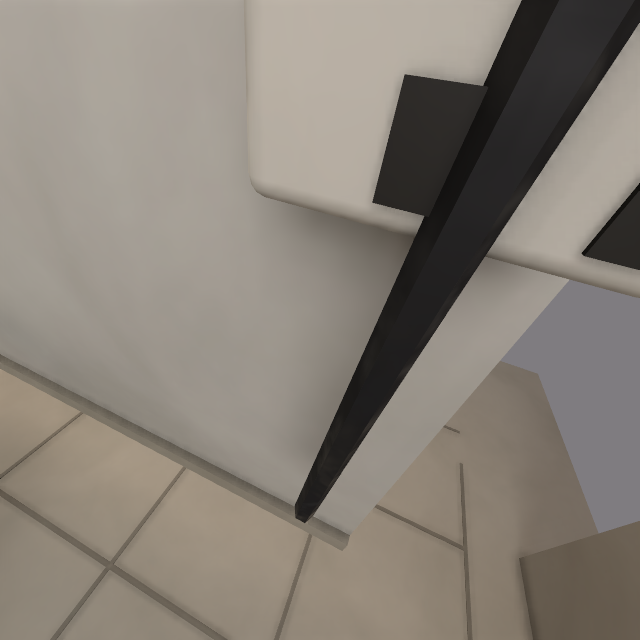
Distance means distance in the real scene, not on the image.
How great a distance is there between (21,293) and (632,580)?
1.316 m

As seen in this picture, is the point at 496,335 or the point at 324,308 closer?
the point at 496,335

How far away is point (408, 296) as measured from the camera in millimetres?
88

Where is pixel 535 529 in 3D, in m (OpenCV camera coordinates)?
(0.791, 0.769, 0.961)

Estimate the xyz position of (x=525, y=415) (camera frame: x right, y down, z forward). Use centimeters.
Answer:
(106.3, 49.4, 135.6)

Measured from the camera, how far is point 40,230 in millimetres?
287

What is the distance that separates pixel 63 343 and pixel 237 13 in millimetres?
555

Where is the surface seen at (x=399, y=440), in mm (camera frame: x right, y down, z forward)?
(81, 122, 266)

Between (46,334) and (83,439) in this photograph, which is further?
(83,439)

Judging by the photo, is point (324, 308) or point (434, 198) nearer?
point (434, 198)

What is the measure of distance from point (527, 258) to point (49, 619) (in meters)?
1.213

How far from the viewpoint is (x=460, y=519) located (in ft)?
3.123

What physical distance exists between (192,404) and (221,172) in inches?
13.70

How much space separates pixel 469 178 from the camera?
2.55 inches

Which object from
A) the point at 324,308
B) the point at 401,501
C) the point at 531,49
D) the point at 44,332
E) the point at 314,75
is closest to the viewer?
the point at 531,49

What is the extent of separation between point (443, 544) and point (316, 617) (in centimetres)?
46.3

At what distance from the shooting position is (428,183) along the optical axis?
0.075 meters

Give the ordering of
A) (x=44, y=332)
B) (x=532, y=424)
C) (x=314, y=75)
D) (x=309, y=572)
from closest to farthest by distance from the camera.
1. (x=314, y=75)
2. (x=44, y=332)
3. (x=309, y=572)
4. (x=532, y=424)

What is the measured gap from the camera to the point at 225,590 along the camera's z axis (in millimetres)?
736

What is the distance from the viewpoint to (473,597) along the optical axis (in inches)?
31.38

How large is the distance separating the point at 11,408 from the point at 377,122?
160.4 centimetres

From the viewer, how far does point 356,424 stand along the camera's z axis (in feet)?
0.460

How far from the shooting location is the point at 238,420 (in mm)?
375
